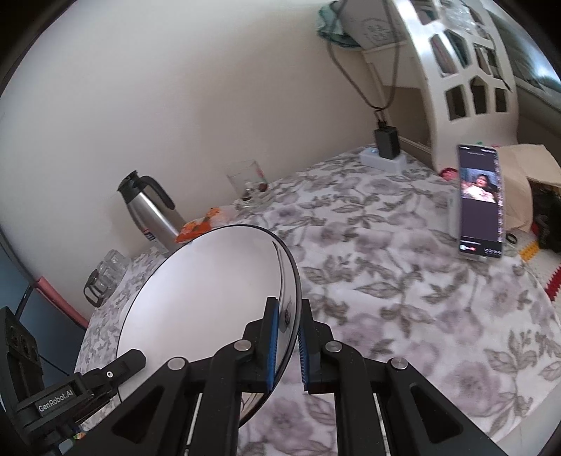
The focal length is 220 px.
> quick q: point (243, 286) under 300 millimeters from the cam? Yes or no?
Yes.
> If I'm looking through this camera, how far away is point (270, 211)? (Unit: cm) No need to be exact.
50 centimeters.
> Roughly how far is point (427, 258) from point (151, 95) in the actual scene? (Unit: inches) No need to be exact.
30 inches.
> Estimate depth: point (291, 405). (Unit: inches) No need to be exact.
8 inches.
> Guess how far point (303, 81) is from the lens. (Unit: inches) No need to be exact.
18 inches.
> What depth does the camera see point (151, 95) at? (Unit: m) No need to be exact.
0.43 meters.
